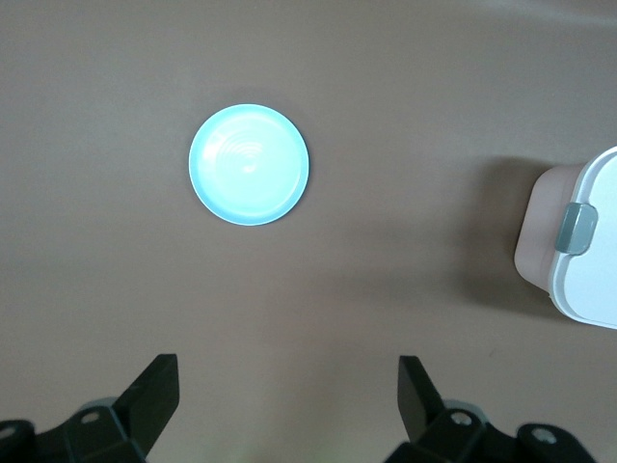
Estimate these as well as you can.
How far is the surface at (516,99) located from the surface at (462,285)? Answer in centimetres. Answer in JSON. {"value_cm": 31.6}
What's the distance from my viewpoint to the surface at (516,99)? Answer in centimetres. Answer in JSON. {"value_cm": 59.6}
How far apart, point to point, are the surface at (209,420) and the surface at (92,356)? Answer in centimetres. Answer in JSON. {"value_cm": 23.2}
Estimate the distance that separates the surface at (327,115) and the surface at (413,228). Answer in centimetres. Answer in JSON. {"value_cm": 23.1}
Check: the surface at (181,195) nearer than 30cm to camera? Answer in JSON. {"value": false}
Report the depth value at the surface at (209,420). Answer in centimetres. Answer in JSON. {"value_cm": 66.2}
